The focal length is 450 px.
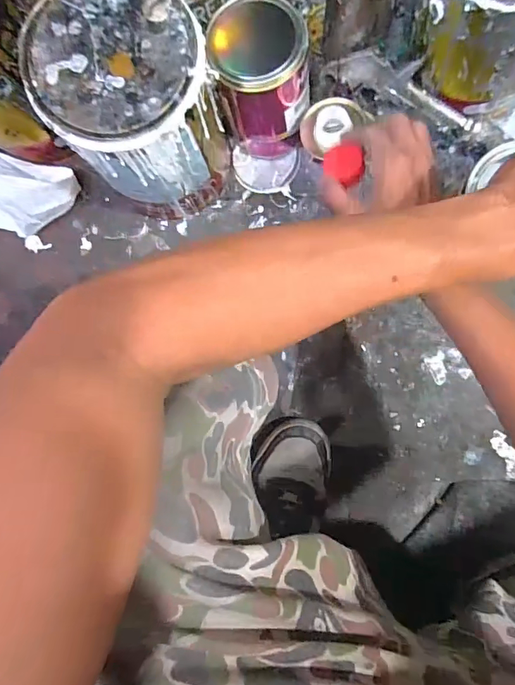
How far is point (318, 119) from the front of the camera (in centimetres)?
51.0

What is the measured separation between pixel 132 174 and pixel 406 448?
459 millimetres

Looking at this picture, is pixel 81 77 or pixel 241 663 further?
pixel 81 77

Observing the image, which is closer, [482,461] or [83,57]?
[83,57]

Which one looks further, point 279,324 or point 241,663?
point 241,663

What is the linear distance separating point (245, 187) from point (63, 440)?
50.6cm

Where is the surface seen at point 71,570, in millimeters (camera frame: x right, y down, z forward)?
(-59, 72, 143)

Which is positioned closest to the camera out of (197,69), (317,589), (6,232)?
(317,589)

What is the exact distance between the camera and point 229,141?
603 mm

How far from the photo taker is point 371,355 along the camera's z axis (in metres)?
0.58

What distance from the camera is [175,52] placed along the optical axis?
15.70 inches

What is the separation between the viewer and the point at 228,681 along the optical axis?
0.23m

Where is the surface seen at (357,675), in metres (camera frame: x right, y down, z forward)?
(0.058, 0.195, 0.256)

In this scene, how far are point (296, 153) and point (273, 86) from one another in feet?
0.39

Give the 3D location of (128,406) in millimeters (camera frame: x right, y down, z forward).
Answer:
(-50, 25, 174)

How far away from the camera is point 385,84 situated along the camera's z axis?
1.656ft

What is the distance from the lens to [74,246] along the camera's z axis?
64.7cm

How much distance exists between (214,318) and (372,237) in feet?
0.31

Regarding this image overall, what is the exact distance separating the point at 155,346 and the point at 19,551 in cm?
8.5

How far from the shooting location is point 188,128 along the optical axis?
42.3cm

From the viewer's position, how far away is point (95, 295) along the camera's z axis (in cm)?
20.6

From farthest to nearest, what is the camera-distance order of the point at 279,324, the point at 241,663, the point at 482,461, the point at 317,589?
the point at 482,461, the point at 317,589, the point at 241,663, the point at 279,324

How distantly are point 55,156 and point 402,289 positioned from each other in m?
0.55
